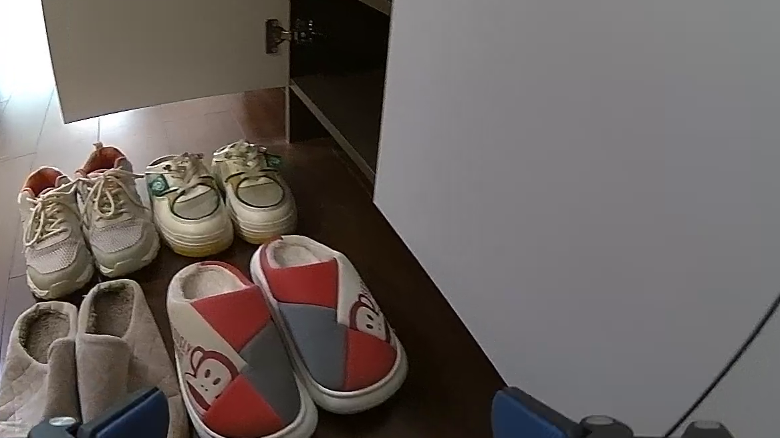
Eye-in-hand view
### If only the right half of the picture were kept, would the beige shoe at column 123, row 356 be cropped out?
yes

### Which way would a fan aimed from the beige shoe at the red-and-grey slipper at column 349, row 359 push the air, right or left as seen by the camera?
right

